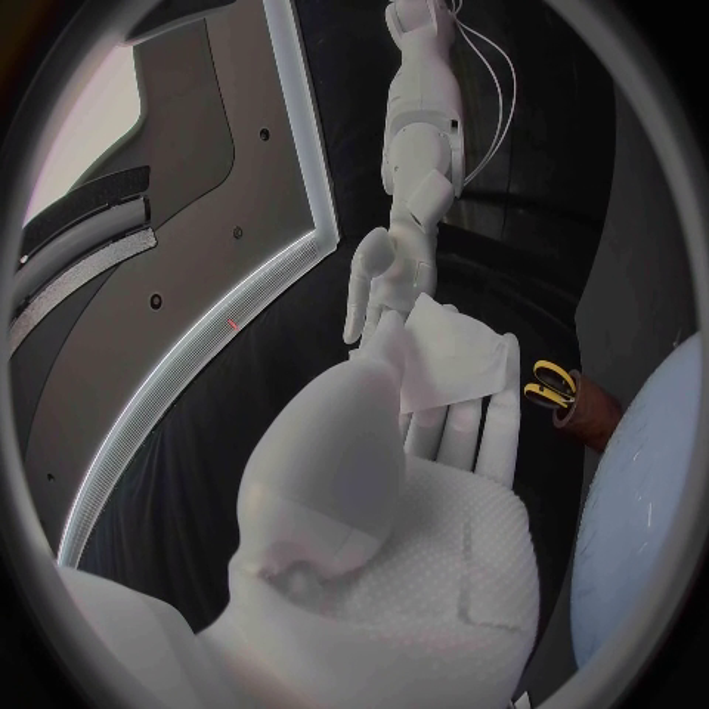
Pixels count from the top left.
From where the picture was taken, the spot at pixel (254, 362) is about 110.5 cm away.
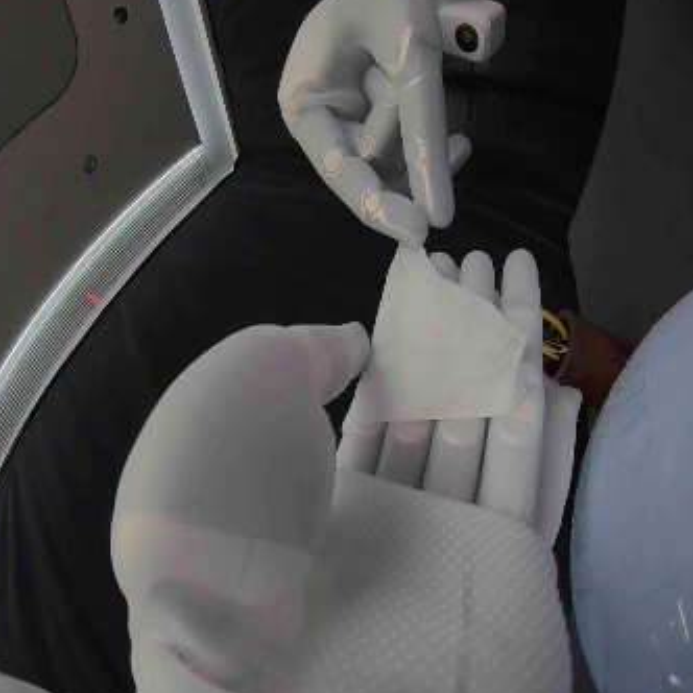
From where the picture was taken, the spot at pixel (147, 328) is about 97.8 cm away.
